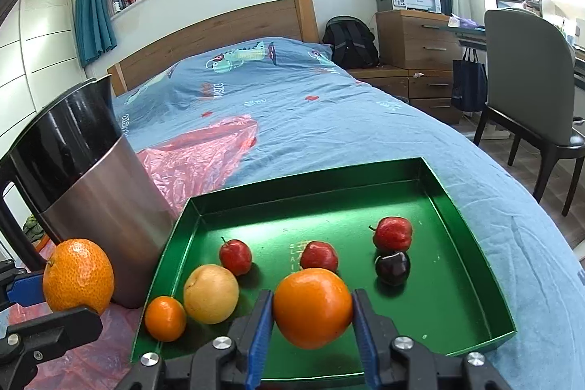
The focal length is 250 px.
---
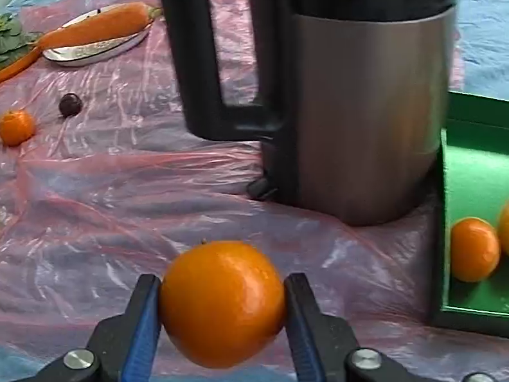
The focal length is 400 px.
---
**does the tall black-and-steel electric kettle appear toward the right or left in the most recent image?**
right

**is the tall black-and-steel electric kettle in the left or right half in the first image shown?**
left

